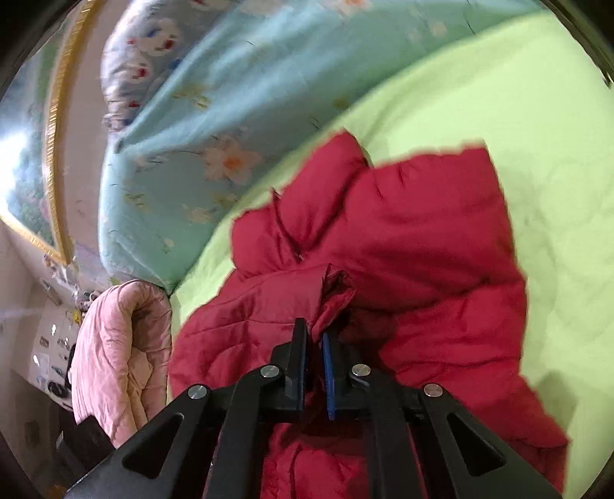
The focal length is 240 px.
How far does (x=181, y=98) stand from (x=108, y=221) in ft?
1.309

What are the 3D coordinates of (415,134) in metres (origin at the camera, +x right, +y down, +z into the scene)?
(0.121, -0.150, 0.228)

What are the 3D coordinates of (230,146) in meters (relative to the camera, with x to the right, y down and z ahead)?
(-0.127, -0.183, 0.325)

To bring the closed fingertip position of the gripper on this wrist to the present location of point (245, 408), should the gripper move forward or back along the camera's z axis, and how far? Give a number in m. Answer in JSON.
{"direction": "back", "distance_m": 0.071}

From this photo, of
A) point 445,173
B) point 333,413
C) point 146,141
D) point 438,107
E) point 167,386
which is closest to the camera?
point 333,413

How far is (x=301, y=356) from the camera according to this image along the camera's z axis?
3.39 inches

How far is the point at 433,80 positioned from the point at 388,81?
0.065m

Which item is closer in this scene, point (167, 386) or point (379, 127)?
point (379, 127)

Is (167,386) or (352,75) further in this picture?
(167,386)

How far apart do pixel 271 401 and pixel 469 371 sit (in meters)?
0.100

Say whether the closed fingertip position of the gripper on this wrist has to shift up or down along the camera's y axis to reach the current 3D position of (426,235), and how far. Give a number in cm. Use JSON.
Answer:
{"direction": "up", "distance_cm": 5.0}

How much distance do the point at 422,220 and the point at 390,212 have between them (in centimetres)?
2.0

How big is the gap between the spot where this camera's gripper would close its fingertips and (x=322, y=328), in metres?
0.021

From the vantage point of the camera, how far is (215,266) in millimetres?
503

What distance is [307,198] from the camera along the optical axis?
0.258 metres

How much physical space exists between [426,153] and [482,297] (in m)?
0.132

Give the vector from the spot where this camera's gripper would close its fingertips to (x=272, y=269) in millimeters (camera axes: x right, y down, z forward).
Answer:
(-52, -27, 183)

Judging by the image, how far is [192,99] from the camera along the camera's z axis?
264 mm

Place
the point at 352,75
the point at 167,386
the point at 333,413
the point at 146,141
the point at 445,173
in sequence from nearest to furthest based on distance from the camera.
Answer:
1. the point at 333,413
2. the point at 445,173
3. the point at 352,75
4. the point at 146,141
5. the point at 167,386

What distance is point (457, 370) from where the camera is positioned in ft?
0.327

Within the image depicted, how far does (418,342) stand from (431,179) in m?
0.097

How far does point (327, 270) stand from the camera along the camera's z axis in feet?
0.396

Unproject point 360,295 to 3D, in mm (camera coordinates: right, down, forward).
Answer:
(32, 21, 151)

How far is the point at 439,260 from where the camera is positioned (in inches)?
4.24

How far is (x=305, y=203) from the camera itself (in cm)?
26.0

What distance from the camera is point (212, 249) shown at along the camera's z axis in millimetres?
498

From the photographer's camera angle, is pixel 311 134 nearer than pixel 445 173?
No
